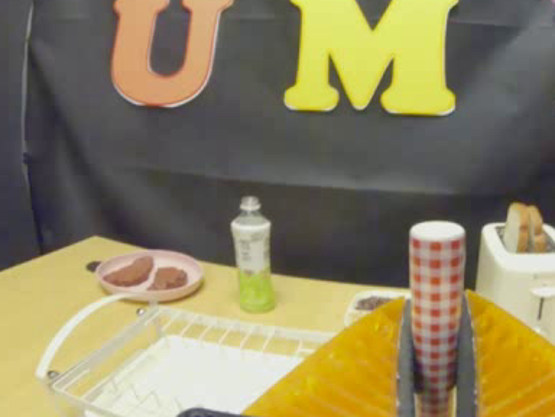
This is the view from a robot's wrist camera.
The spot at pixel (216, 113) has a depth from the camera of 0.965 m.
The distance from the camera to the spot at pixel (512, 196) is 0.835 m.
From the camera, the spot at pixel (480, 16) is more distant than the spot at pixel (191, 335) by 0.139 m.
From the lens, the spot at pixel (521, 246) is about 0.595 m away.
